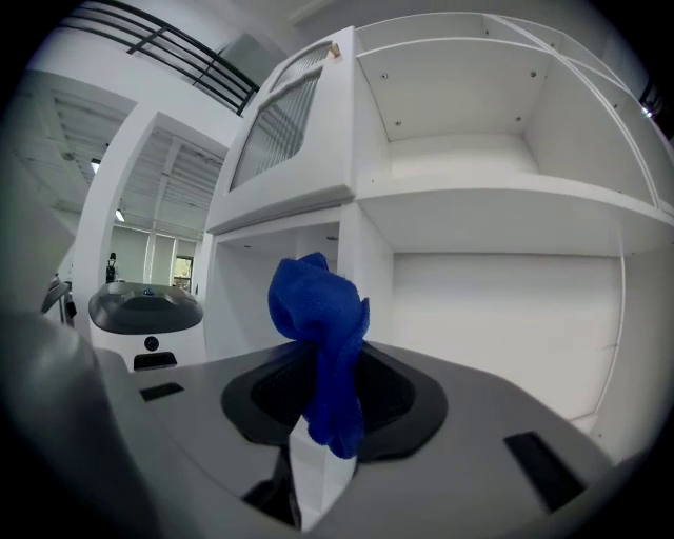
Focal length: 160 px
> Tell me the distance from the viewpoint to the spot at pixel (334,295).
9.9 centimeters
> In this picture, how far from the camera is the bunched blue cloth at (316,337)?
9.4 centimeters
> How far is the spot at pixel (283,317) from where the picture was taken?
10.7 centimeters
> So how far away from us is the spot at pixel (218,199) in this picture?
23.5 centimeters
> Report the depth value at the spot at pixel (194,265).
431.2 centimeters
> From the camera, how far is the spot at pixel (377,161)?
20.9 centimeters
